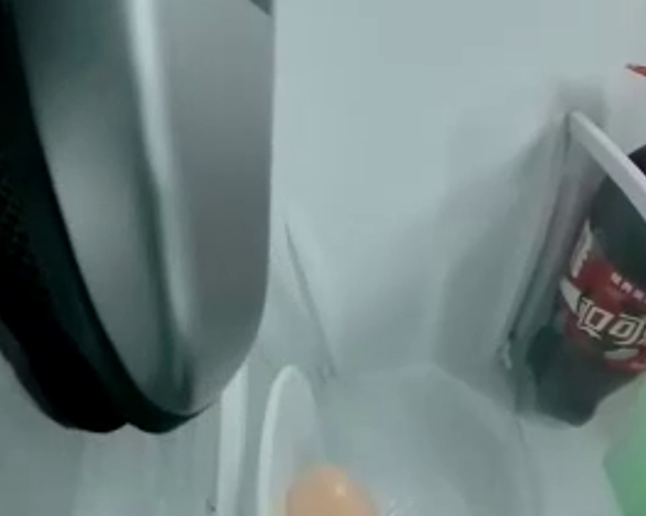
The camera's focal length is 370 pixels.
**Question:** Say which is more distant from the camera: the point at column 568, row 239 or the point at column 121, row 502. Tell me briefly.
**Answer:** It's the point at column 121, row 502.

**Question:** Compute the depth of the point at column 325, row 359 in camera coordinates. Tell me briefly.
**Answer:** Estimated at 0.378m.

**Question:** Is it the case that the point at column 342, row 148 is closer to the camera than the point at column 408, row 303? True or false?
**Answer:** True.

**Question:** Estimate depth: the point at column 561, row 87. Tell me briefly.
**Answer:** About 0.200m.

